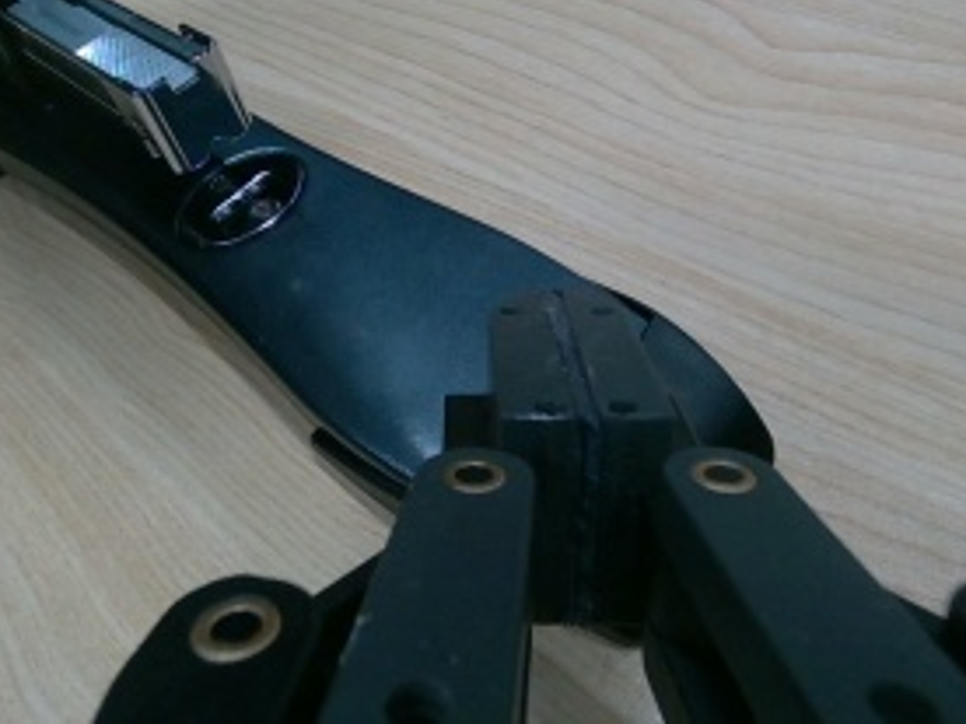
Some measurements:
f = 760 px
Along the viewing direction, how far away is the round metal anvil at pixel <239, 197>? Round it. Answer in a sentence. Seen from the camera, the round metal anvil at pixel <239, 197> lies at a depth of 15 cm.
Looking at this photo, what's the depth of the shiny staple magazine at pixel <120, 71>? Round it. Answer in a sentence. The shiny staple magazine at pixel <120, 71> lies at roughly 14 cm from the camera.
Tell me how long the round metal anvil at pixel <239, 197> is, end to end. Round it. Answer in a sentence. At full length, the round metal anvil at pixel <239, 197> measures close to 3 cm.
